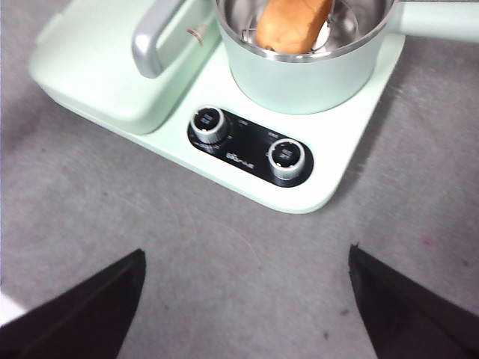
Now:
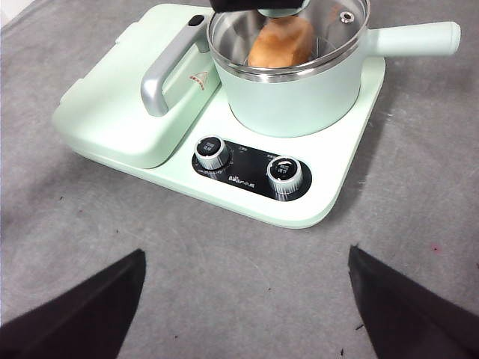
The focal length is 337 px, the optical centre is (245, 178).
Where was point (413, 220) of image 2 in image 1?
[408, 210]
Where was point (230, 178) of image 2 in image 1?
[227, 155]
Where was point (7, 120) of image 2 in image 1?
out of view
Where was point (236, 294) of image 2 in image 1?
[227, 270]
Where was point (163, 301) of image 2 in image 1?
[153, 271]
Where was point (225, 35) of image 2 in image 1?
out of view
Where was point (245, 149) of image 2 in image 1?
[245, 123]
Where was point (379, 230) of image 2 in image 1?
[374, 218]
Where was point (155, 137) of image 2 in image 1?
[147, 103]
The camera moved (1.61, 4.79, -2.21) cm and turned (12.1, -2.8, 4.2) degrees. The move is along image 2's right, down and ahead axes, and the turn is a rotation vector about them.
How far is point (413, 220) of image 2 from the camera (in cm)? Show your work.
In image 1: (408, 210)
Lens distortion: small
With the camera's turn undone = (408, 210) rotated by (-12.1, 2.8, -4.2) degrees = (441, 272)
Parallax in y = 272 - 220 = 52 px
Pixels from centre = 272 - 178 = 94 px
Depth = (focal length * move down - pixels from centre * move ahead) / parallax = (337 * 4.79 - 94 * (-2.21)) / 52 = (1614.23 - (-207.74)) / 52 = 1821.97 / 52 = 35.0 cm
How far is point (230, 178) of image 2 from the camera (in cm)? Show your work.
In image 1: (227, 155)
Lens distortion: small
With the camera's turn undone = (227, 155) rotated by (-12.1, 2.8, -4.2) degrees = (244, 227)
Parallax in y = 227 - 178 = 49 px
Pixels from centre = 227 - 178 = 49 px
Depth = (focal length * move down - pixels from centre * move ahead) / parallax = (337 * 4.79 - 49 * (-2.21)) / 49 = (1614.23 - (-108.29)) / 49 = 1722.52 / 49 = 35.2 cm
